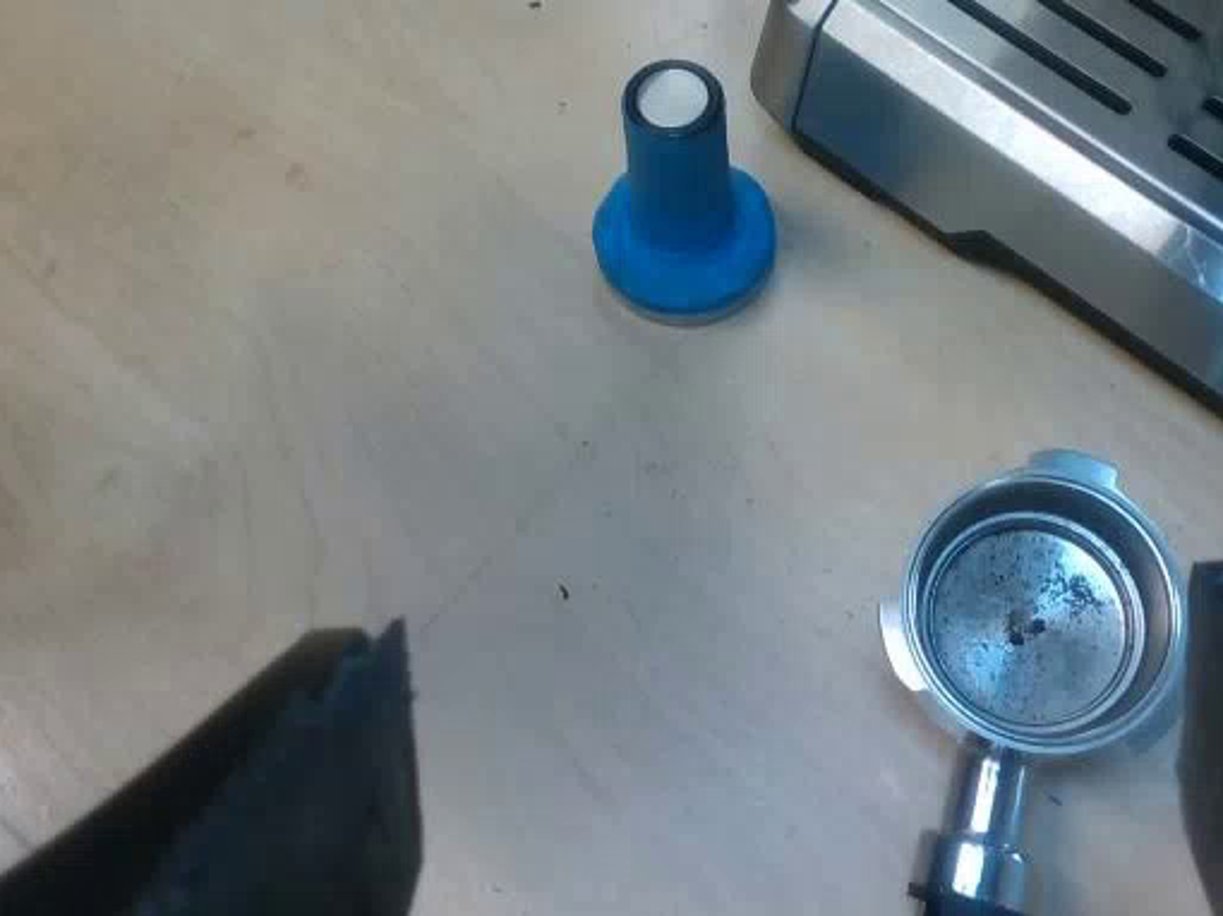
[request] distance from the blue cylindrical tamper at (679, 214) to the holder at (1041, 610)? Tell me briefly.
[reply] Straight line: 138 millimeters.
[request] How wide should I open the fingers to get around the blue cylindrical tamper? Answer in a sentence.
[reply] I'd estimate 43 millimeters.
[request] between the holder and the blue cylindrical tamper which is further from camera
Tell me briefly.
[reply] Looks like the blue cylindrical tamper.
